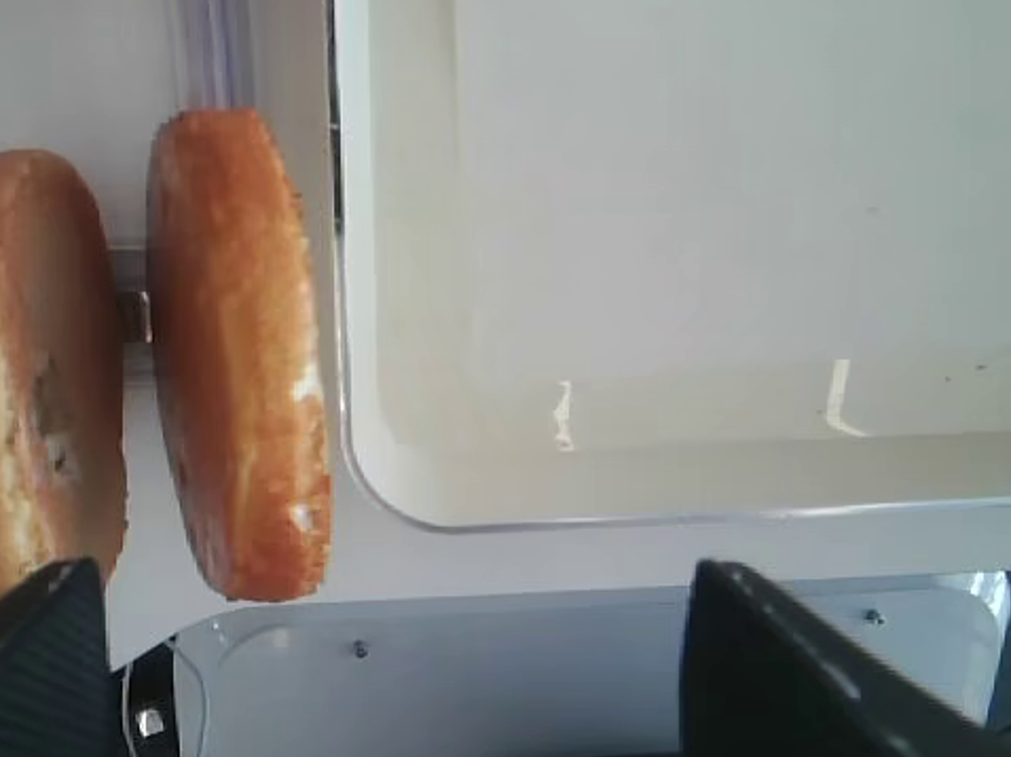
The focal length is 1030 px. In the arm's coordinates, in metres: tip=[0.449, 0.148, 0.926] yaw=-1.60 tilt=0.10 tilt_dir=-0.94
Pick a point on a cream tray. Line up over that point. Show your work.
Cream tray: at (409, 474)
Going straight down, the gripper lands at: (341, 307)
Error right in the picture ≈ 0.016 m
Error up in the picture ≈ -0.046 m
Picture right, in the arm's axes = (cos(yaw), sin(yaw)) = (cos(-1.60), sin(-1.60)) = (-0.029, -1.000)
Picture up, in the arm's axes = (-sin(yaw), cos(yaw)) = (1.000, -0.029)
Move = error right * picture right + error up * picture up = 0.016 * (-0.029, -1.000) + (-0.046) * (1.000, -0.029) = (-0.046, -0.015) m
New position = tip + move = (0.449, 0.148) + (-0.046, -0.015) = (0.403, 0.133) m
Distance to move = sqrt((-0.046)^2 + (-0.015)^2) = 0.048 m
Already lined up (within 0.02 m)? 0.048 >= 0.02, so no
